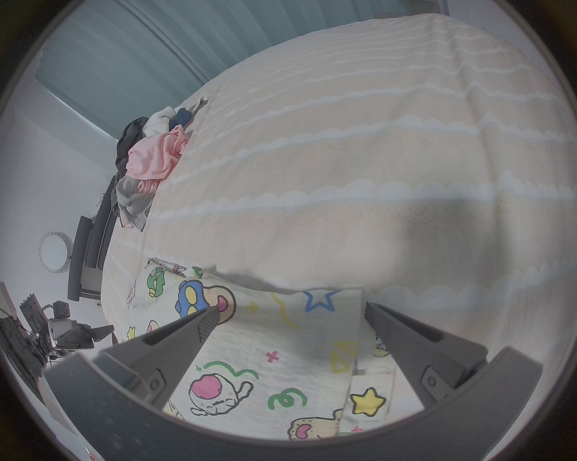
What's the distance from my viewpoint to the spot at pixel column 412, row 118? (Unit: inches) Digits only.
4.3
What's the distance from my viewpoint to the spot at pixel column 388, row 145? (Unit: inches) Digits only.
4.4
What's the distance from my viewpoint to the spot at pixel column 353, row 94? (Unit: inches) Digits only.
5.9
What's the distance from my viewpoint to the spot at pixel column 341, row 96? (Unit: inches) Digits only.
6.1
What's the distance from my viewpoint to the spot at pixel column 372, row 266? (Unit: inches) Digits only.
3.7
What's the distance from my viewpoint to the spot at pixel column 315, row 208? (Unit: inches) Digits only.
4.9
